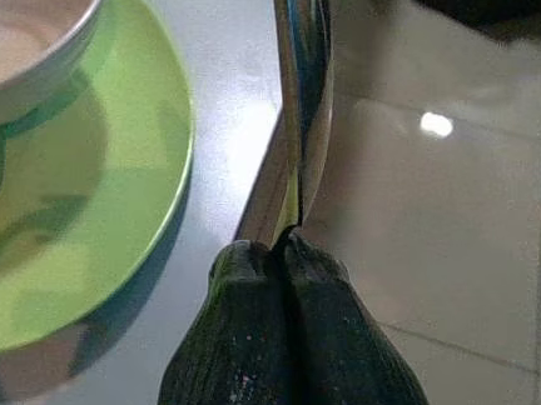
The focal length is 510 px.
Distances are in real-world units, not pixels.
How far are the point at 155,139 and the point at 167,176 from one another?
0.079ft

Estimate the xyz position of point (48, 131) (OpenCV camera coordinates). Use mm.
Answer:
(-115, -37, 253)

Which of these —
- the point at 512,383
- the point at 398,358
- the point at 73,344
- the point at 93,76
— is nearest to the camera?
the point at 398,358

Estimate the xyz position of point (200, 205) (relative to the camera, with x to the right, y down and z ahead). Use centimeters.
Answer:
(-3.4, 0.2, 24.6)

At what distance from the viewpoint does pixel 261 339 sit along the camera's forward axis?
0.217 feet

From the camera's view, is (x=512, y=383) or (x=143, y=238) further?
(x=512, y=383)

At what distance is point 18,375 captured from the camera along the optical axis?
0.199 m

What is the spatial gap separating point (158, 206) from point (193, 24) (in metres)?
0.133

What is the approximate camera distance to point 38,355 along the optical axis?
20.4 cm

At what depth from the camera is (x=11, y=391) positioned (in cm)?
19.6

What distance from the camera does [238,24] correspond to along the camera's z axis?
0.312 metres

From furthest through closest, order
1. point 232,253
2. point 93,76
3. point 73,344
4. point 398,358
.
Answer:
point 93,76 → point 73,344 → point 232,253 → point 398,358

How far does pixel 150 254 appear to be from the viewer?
23.0 centimetres

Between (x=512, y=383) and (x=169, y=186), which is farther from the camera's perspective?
(x=512, y=383)

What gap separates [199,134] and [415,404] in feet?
0.723

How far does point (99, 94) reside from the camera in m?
0.267

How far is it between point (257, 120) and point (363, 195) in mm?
757

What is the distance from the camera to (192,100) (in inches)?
10.38

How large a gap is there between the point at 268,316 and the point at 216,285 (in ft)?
0.046

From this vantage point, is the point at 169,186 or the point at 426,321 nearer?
the point at 169,186

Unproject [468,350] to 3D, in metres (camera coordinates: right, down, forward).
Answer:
(0.354, 0.267, 0.918)

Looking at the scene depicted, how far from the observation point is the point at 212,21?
0.311 m

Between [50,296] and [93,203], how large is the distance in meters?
0.050
